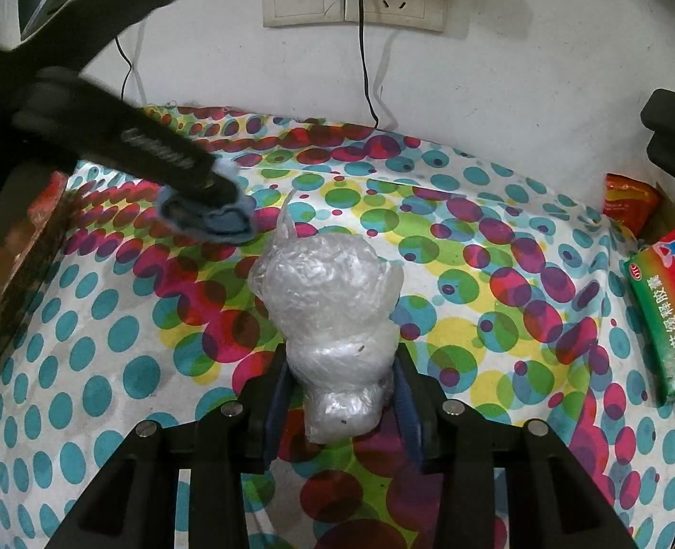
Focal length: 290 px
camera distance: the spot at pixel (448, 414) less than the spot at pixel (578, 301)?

yes

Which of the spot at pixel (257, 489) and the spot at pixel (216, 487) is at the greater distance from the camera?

the spot at pixel (257, 489)

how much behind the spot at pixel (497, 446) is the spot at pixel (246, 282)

about 97 millimeters

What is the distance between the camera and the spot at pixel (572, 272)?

about 158 millimeters

